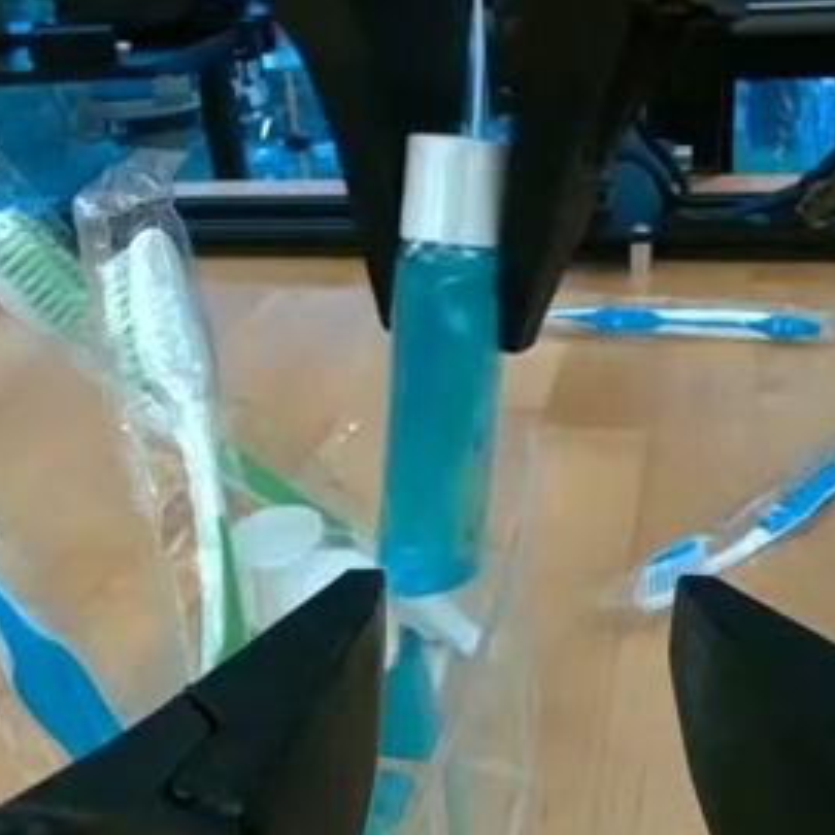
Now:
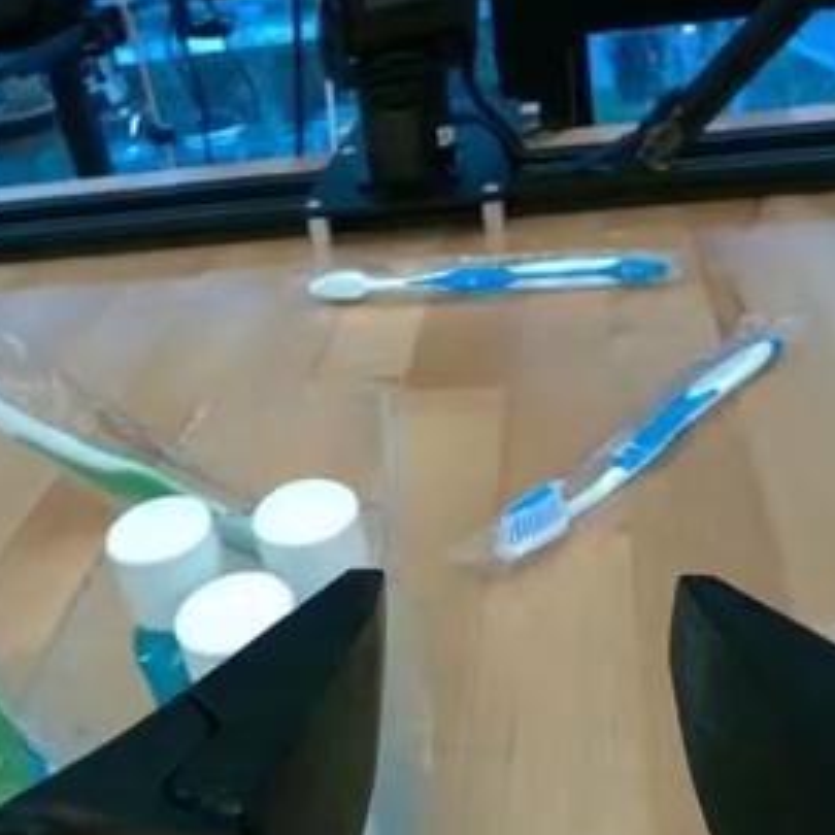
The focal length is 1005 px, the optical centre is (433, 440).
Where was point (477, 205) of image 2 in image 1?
[625, 244]
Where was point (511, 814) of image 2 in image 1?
out of view
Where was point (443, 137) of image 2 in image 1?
[595, 173]
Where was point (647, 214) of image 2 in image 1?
[799, 270]
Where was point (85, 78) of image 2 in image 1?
[231, 81]
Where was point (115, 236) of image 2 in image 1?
[264, 241]
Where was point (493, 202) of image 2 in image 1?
[642, 243]
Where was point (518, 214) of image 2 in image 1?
[664, 257]
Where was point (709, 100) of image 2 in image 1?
out of view
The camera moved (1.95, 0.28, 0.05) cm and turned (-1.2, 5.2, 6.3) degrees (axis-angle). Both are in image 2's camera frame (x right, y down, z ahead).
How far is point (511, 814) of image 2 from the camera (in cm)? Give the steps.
Same point in image 1: out of view, so can't triangulate
Estimated depth ≈ 25.2 cm
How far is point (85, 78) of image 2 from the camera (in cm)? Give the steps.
Same point in image 1: (231, 81)
Lens distortion: small
Corrected for the turn = (231, 81) rotated by (1.2, -5.2, -6.3) degrees = (91, 78)
Disparity in x = 91 − 85 = 6 px, too small to triangulate
Estimated depth ≈ 215.4 cm
